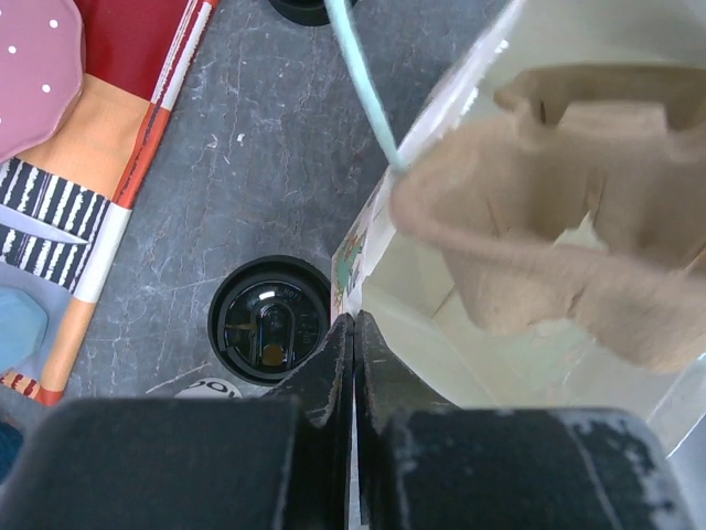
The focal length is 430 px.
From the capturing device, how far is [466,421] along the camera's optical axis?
33mm

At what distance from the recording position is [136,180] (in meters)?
0.370

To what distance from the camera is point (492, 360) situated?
0.986 ft

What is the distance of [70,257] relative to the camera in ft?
1.267

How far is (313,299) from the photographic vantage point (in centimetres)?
28.4

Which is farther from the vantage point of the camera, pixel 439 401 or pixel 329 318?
pixel 329 318

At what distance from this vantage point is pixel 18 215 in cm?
37.8

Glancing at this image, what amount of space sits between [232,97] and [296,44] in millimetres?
72

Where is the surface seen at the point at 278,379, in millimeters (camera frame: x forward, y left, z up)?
(281, 52, -73)

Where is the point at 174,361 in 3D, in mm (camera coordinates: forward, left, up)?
(408, 175, -90)

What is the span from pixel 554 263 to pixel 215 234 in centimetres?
34.0

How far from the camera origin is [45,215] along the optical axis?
0.380 m

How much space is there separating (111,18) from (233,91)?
11.4 centimetres

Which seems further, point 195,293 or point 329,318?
point 195,293

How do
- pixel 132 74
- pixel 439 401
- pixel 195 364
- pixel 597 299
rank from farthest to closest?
pixel 195 364 > pixel 132 74 > pixel 597 299 > pixel 439 401

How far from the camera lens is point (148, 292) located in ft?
1.305

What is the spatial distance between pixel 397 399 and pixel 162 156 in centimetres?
37.3

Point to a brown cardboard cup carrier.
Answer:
[552, 199]
